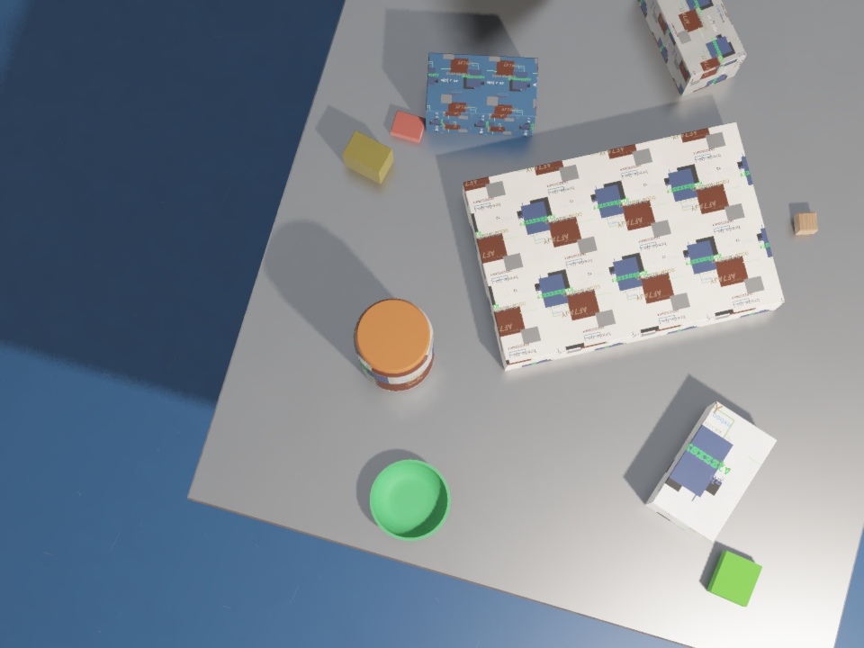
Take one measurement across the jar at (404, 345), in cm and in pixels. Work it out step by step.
Physical size ≈ 8.2 cm
Endpoints: (354, 345), (433, 345)
Size in pixels = 433 - 354 = 79 px
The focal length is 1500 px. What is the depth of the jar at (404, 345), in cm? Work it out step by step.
Depth = focal length · physical size / size in pixels = 1500 · 8.2 / 79 = 155.7 cm
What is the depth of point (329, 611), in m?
2.271
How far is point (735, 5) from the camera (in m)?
1.762
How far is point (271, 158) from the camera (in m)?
2.387
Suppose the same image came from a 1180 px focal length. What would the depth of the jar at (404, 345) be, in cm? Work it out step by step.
Depth = focal length · physical size / size in pixels = 1180 · 8.2 / 79 = 122.5 cm
